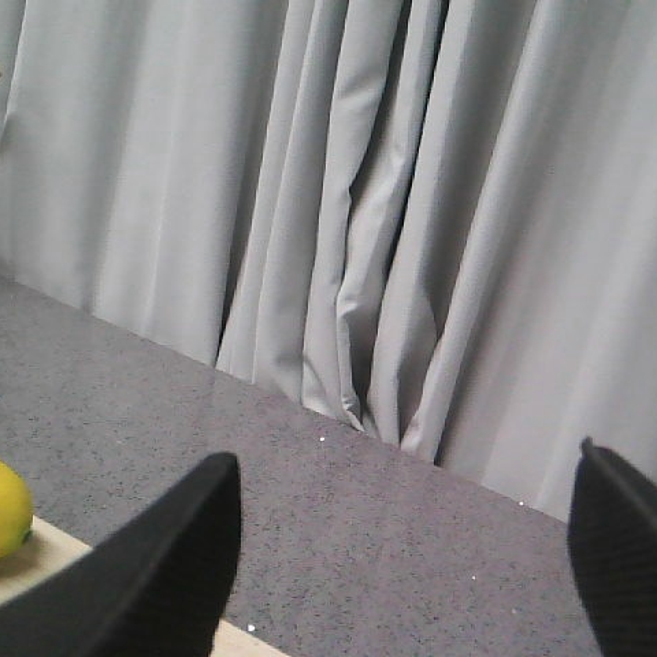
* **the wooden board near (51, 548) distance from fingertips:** 413 mm
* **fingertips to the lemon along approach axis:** 234 mm
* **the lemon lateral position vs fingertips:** left by 237 mm
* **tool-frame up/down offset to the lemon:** down by 167 mm
